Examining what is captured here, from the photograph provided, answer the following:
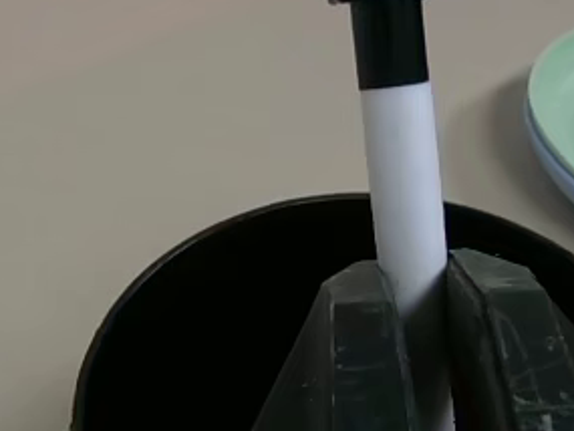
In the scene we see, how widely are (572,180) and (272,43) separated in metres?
0.177

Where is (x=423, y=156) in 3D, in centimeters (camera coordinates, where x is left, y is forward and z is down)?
(-1.7, 9.6, -0.7)

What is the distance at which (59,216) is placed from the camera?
300mm

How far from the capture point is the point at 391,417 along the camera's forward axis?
0.213 ft

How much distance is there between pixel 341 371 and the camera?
7.0 cm

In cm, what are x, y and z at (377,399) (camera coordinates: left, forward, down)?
(-0.8, 6.7, 1.5)

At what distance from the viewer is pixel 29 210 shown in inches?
11.88

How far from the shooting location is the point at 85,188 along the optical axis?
313 mm

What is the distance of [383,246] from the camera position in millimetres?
97

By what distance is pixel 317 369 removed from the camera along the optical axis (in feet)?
0.237

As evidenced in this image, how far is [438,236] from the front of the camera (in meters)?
0.098

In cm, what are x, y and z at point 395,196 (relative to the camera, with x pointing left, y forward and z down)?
(-1.3, 9.6, -0.2)

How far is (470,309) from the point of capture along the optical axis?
8.2 centimetres

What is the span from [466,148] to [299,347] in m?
0.269

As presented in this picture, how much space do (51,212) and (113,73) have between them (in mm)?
101
